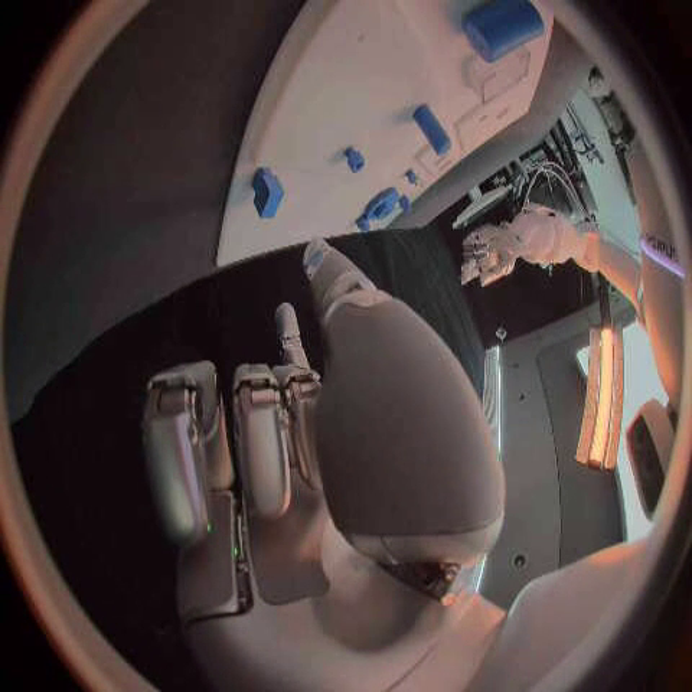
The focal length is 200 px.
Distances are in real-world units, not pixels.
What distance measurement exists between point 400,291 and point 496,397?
5.409 ft

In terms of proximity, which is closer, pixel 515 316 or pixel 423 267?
pixel 423 267

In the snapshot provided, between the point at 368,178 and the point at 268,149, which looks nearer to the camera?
the point at 268,149

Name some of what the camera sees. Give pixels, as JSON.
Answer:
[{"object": "board", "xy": [375, 87]}]

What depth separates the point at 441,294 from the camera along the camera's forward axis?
1.634 metres

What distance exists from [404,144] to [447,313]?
1.711 metres

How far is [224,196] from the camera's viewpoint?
116 millimetres

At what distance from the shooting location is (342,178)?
0.166 m

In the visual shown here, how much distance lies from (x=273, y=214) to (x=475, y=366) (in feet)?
7.556

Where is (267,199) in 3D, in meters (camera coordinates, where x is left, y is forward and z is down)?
(0.050, 0.113, -0.080)

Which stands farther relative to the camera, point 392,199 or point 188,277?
point 392,199

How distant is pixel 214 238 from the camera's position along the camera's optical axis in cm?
14.5

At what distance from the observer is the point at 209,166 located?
0.087 m

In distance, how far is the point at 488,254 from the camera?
33.5cm

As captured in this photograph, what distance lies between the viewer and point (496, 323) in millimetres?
2266

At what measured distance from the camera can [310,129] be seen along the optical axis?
0.304 ft

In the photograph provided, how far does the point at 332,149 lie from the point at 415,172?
0.200 m

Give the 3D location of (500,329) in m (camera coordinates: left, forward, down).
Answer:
(-2.289, 2.228, -0.186)
